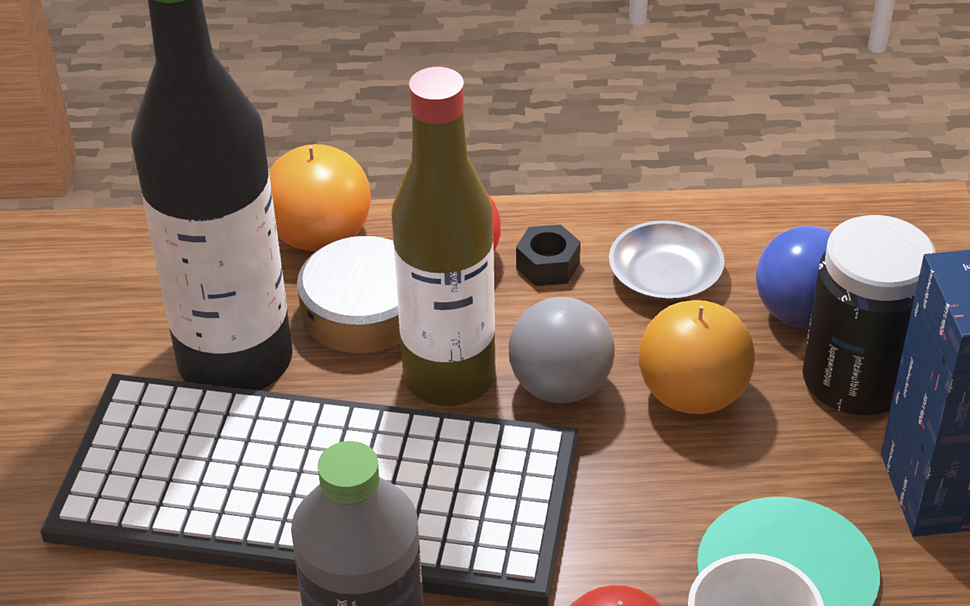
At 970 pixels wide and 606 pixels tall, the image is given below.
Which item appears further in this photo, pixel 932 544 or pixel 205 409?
pixel 205 409

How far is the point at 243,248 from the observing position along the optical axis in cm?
101.6

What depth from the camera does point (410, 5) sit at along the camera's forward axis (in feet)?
9.16

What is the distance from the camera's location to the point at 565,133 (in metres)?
2.54

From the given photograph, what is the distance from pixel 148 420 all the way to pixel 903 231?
1.559 ft

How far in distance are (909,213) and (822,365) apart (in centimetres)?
20.7

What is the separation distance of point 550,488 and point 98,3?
6.603 feet

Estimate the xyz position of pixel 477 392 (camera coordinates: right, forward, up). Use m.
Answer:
(-0.005, 1.086, -0.057)

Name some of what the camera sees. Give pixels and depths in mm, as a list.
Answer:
- bottle (356, 535): 852 mm
- can (351, 295): 1110 mm

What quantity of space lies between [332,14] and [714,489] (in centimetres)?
188.0

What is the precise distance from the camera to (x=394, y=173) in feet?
8.14

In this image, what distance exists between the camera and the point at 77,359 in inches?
44.16

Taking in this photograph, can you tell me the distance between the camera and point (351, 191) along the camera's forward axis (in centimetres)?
115.6

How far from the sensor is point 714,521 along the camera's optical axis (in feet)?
3.31

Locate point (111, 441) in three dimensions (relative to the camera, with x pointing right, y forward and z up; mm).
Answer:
(-229, 1047, -85)

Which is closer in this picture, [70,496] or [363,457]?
[363,457]

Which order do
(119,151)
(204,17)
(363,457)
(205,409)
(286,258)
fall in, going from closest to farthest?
(363,457), (204,17), (205,409), (286,258), (119,151)

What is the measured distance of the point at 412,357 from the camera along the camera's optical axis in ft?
3.50
